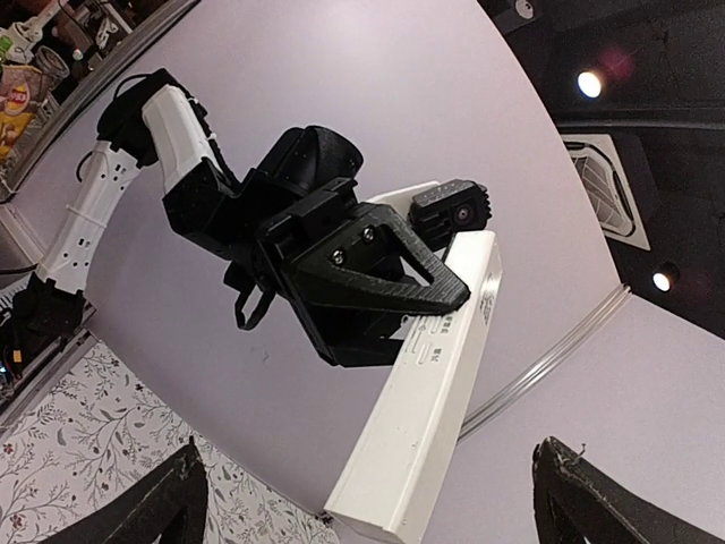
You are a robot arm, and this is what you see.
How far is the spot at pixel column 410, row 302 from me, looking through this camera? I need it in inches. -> 6.1in
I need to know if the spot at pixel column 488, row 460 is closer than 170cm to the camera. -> yes
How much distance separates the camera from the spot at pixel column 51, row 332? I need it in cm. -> 37.6cm
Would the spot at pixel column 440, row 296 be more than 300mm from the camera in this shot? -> no
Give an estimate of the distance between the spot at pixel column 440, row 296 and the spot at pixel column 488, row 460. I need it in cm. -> 75.2cm
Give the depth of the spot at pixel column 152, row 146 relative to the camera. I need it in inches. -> 17.0in
